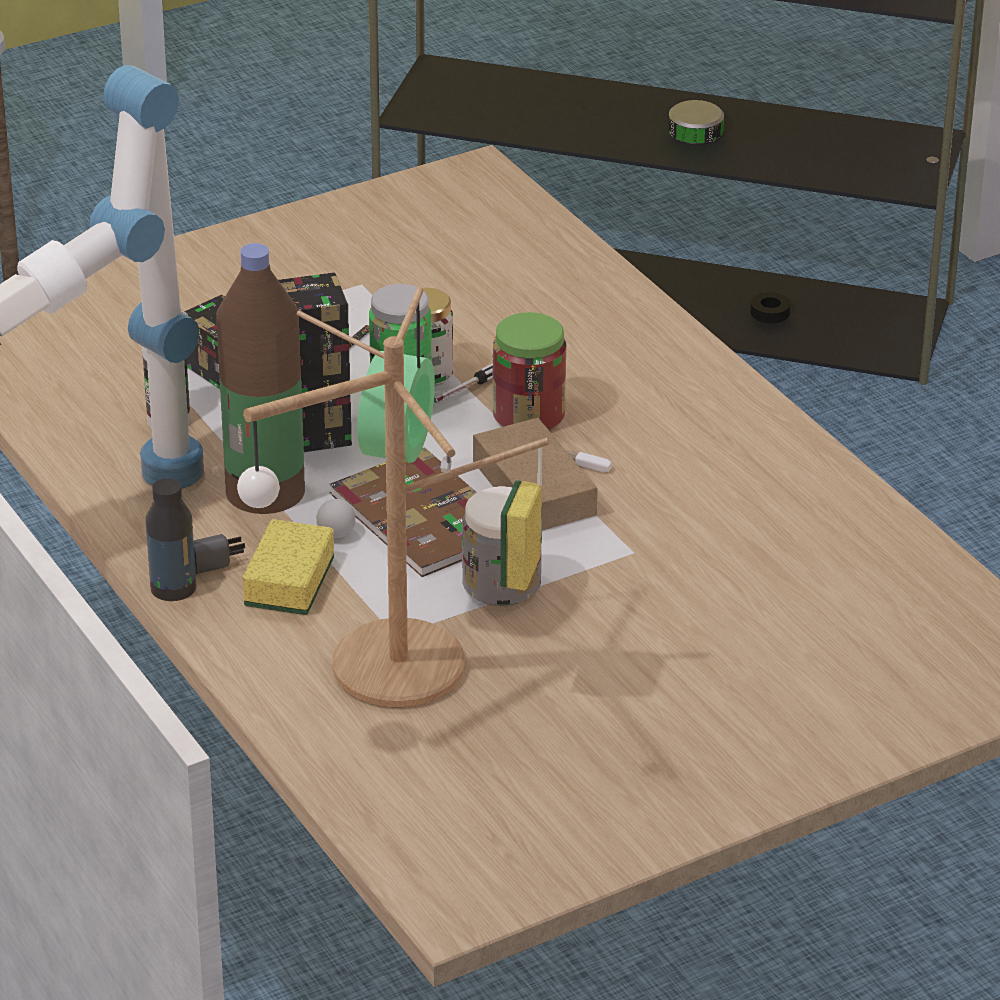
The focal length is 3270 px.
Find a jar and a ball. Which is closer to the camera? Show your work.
Jar: at (529, 370), depth ≈ 365.8 cm
Ball: at (258, 487), depth ≈ 309.3 cm
Comparison: 309.3 < 365.8
Closer: ball
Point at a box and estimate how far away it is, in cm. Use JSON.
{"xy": [558, 471], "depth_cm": 359.0}
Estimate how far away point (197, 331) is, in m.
3.535
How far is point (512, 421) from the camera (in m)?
3.705
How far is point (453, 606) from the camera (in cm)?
345.6
